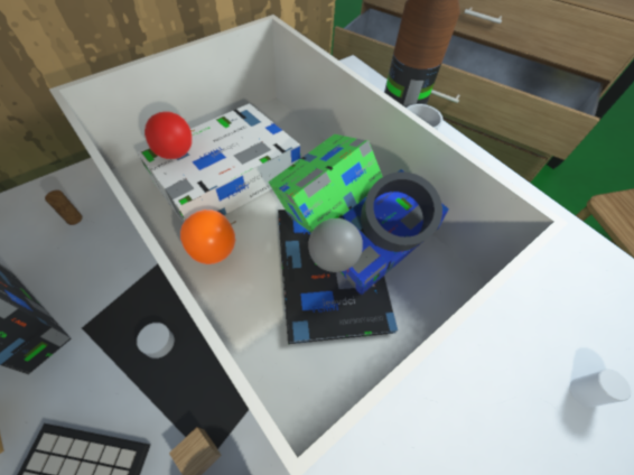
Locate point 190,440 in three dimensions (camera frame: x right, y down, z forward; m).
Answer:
(-0.141, 0.227, 0.388)

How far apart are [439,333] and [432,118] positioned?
0.459 metres

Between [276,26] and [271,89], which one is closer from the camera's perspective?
[276,26]

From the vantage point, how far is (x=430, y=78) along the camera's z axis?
62.5 cm

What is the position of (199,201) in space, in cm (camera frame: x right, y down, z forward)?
(-17.9, -5.6, 52.8)

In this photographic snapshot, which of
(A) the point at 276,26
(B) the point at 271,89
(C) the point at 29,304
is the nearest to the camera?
(C) the point at 29,304

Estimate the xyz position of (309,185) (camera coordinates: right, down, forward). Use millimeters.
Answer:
(-9, -63, 423)

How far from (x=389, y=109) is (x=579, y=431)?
0.501 metres

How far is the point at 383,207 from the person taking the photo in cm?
50.4

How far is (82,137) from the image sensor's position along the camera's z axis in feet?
1.483

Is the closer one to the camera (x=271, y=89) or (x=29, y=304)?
(x=29, y=304)

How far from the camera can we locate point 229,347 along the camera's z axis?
18.84 inches

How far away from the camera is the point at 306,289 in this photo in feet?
1.701

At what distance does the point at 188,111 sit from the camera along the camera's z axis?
2.180 ft

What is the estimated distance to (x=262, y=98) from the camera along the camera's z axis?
0.759 meters

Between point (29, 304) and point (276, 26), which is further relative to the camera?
point (276, 26)

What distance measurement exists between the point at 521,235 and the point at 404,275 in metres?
0.170

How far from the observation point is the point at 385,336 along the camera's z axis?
0.499 m

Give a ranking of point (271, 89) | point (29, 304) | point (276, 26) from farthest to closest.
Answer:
point (271, 89)
point (276, 26)
point (29, 304)

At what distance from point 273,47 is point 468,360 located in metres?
0.654

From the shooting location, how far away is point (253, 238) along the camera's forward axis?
1.895 feet

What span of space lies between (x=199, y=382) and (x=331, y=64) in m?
0.526

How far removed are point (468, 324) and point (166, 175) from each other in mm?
517
